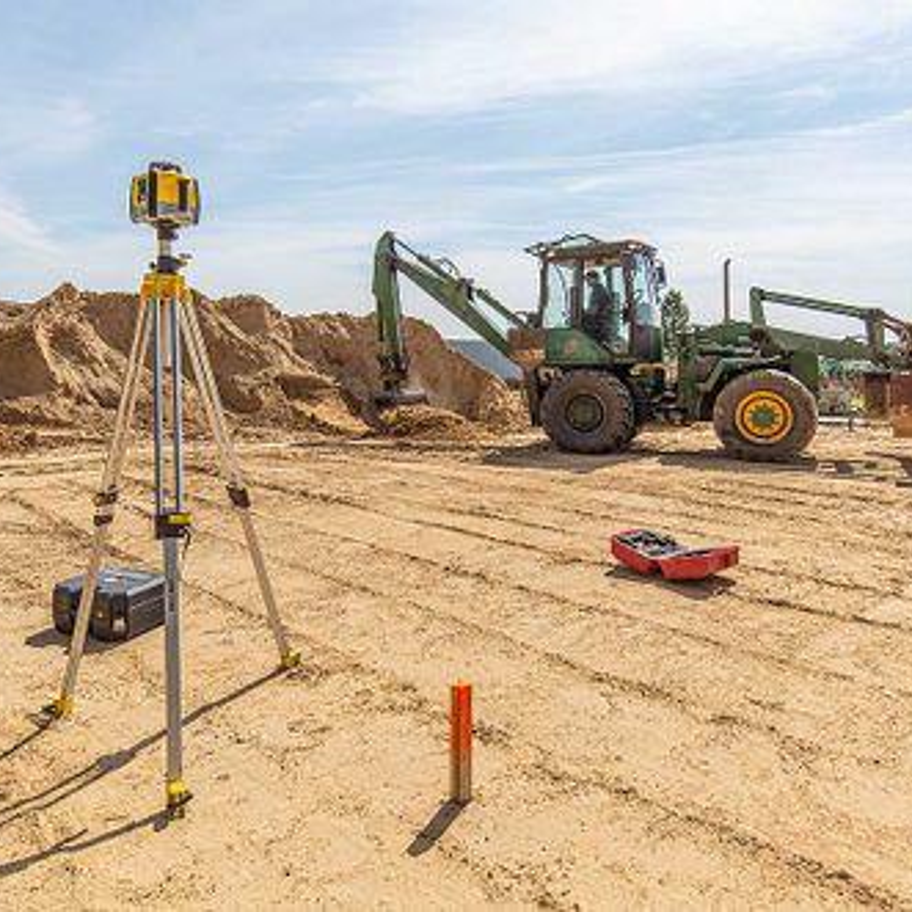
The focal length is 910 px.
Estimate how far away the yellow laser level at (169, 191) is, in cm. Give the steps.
Opposite edges: (128, 194), (201, 194)
Physical span ≈ 30.1 cm
Apparent span = 201 - 128 = 73 px
Distance = focal length * physical span / apparent span = 910 * 30.1 / 73 = 375.2 cm
